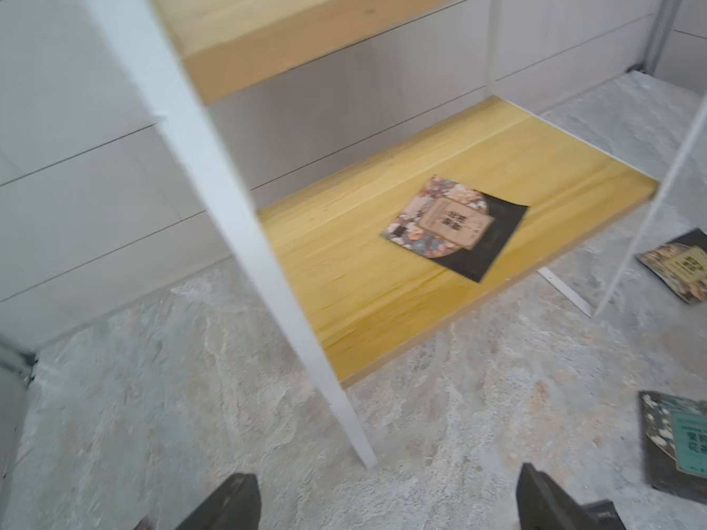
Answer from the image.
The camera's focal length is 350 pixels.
**The tea bag @ <451, 224> - right of the hand or not?**
yep

**Estimate the vertical offset, in the gripper's frame, from the end-effector axis to the tea bag @ <451, 224>. (in mm)**
You need 5 mm up.

